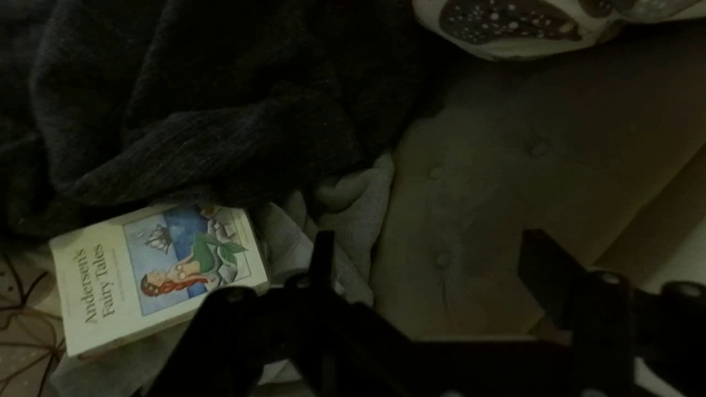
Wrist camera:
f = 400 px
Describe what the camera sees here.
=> A dim view of a buttoned, upholstered seat with a fairy tale book, dark and light fabric and part of a patterned cushion on it, with black gripper parts in the foreground.
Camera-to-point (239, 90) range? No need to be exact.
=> 36 centimeters
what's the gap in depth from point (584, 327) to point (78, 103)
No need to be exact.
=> 28 centimeters
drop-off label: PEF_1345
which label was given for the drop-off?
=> The drop-off label is PEF_1345.
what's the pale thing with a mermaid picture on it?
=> It's a copy of Andersen's Fairy Tales.
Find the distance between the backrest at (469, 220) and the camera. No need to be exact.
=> 39 centimeters
